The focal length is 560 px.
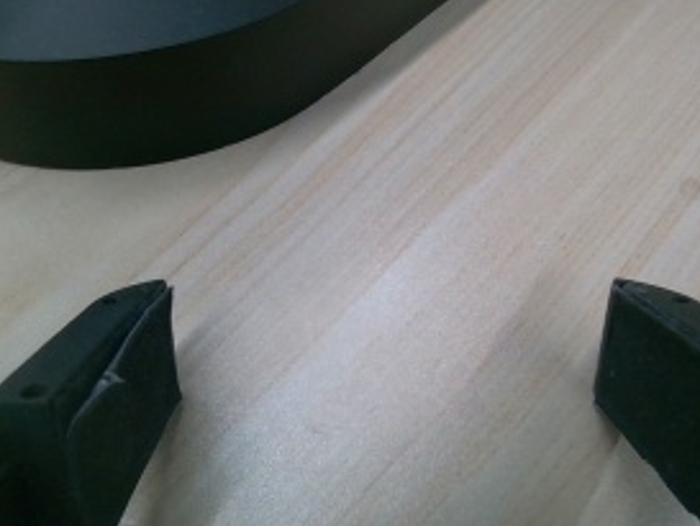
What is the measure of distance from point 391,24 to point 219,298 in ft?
0.28

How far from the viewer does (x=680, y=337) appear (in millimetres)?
71

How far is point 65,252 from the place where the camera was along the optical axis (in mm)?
115

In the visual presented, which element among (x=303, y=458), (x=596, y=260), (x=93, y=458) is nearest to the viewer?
(x=93, y=458)

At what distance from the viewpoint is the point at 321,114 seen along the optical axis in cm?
13.7

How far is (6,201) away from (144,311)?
0.07 m

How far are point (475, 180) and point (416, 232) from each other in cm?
2.0

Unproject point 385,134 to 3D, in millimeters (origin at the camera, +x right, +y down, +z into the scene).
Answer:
(9, -31, 134)

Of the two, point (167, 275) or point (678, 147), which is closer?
point (167, 275)

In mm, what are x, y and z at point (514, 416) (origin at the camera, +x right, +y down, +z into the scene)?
(30, 28, 100)

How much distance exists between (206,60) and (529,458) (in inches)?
3.81

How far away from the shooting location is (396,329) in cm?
10.8

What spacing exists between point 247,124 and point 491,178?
0.06m

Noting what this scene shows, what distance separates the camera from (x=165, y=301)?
0.272 feet

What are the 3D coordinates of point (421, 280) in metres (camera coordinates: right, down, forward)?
(0.015, 0.004, 0.114)

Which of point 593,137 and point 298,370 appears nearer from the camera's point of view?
point 298,370

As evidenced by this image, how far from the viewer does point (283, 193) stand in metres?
0.12

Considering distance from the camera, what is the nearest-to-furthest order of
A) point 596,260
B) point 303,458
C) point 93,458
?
1. point 93,458
2. point 303,458
3. point 596,260

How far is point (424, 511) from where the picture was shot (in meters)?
0.09

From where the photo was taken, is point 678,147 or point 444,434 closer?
point 444,434

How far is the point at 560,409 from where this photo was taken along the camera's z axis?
0.10 m

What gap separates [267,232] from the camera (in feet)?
0.39

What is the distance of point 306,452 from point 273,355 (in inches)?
0.76
